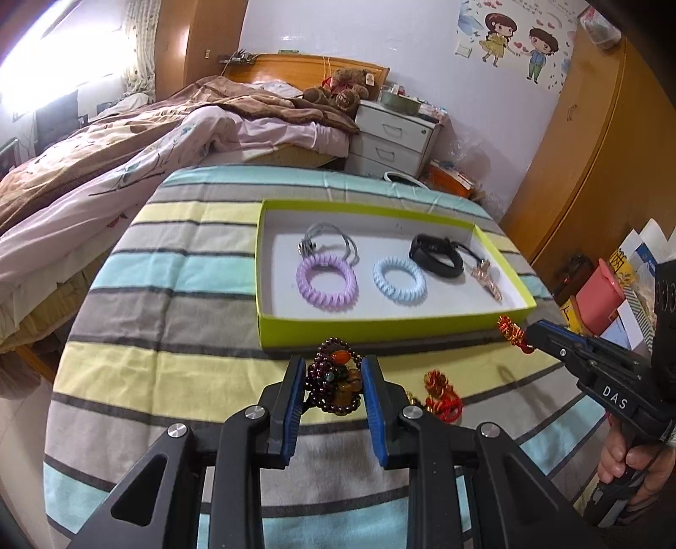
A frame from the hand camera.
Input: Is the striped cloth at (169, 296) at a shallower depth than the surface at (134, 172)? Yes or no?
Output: yes
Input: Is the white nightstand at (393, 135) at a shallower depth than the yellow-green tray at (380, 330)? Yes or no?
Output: no
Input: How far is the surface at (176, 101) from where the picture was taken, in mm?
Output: 1214 millimeters
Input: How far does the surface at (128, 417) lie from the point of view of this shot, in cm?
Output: 10.9 centimeters
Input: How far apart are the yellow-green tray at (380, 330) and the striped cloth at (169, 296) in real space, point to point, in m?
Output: 0.165 meters
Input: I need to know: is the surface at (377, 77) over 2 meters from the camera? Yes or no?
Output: no
